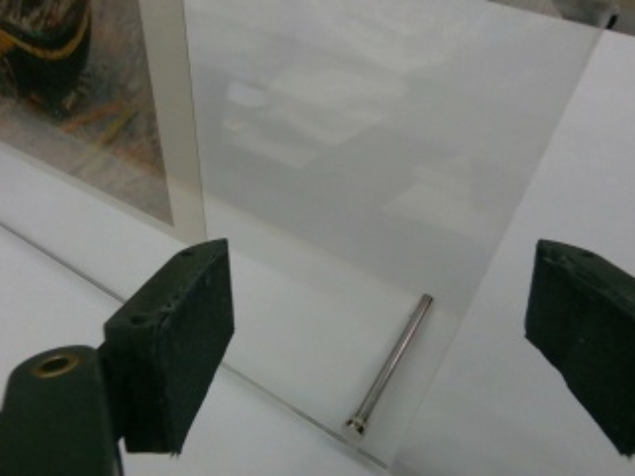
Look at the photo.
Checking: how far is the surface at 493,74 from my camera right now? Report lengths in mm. approximately 301 mm
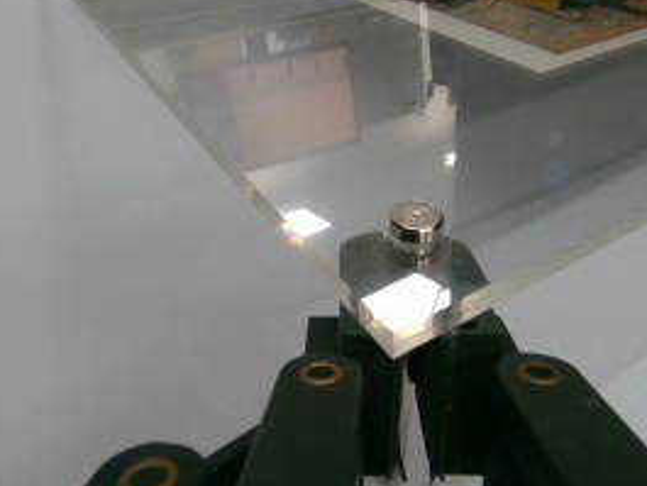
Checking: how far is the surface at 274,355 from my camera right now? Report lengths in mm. approximately 132 mm
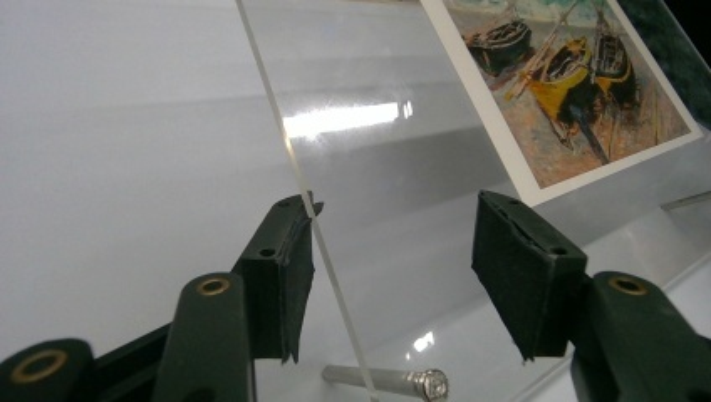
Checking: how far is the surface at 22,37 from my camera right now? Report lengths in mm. approximately 223 mm
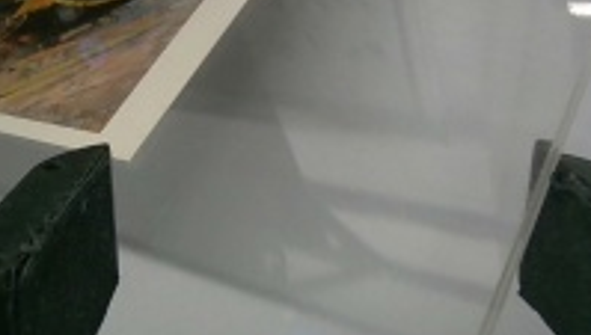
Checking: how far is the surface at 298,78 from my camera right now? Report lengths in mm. approximately 185 mm
